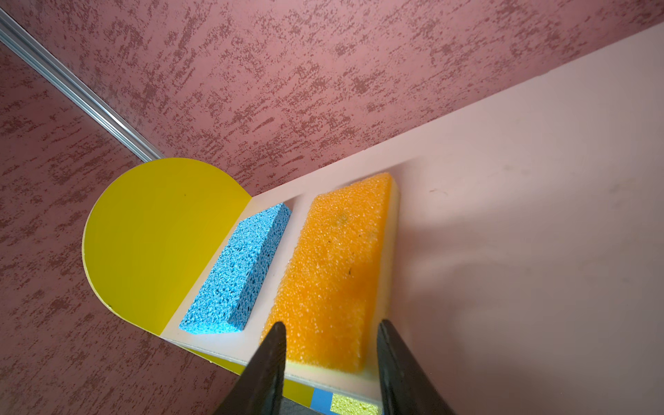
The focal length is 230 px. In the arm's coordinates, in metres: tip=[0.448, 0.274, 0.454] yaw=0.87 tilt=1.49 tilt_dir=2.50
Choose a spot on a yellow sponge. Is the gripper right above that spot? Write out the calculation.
Yellow sponge: pixel (330, 301)
Where the gripper would land: (343, 349)
Gap right in the image ~ -0.004 m
Gap up in the image ~ 0.022 m
Image right, in the arm's axes = (cos(yaw), sin(yaw)) = (cos(0.87), sin(0.87)) = (0.645, 0.764)
Image up, in the arm's axes = (-sin(yaw), cos(yaw)) = (-0.764, 0.645)
Move = gap right * image right + gap up * image up = -0.004 * (0.645, 0.764) + 0.022 * (-0.764, 0.645) = (-0.019, 0.011) m
Goal = tip + move = (0.448, 0.274) + (-0.019, 0.011) = (0.429, 0.285) m
Distance to move = sqrt((-0.019)**2 + 0.011**2) = 0.022 m
Lined up (within 0.02 m)? 0.022 >= 0.02, so no
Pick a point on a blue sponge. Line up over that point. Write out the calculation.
Blue sponge: pixel (222, 306)
Where the gripper would land: (343, 349)
Gap right in the image ~ -0.107 m
Gap up in the image ~ 0.062 m
Image right, in the arm's axes = (cos(yaw), sin(yaw)) = (cos(0.87), sin(0.87)) = (0.645, 0.764)
Image up, in the arm's axes = (-sin(yaw), cos(yaw)) = (-0.764, 0.645)
Move = gap right * image right + gap up * image up = -0.107 * (0.645, 0.764) + 0.062 * (-0.764, 0.645) = (-0.116, -0.042) m
Goal = tip + move = (0.448, 0.274) + (-0.116, -0.042) = (0.332, 0.232) m
Distance to move = sqrt((-0.116)**2 + (-0.042)**2) = 0.123 m
Lined up before the move (within 0.02 m)? 0.123 >= 0.02, so no
